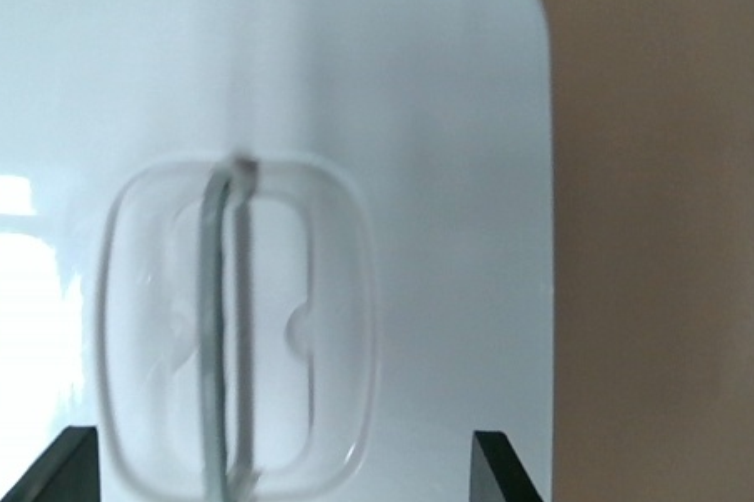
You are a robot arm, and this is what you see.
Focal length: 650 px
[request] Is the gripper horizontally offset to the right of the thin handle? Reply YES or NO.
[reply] YES
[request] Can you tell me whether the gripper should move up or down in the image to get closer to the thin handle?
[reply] up
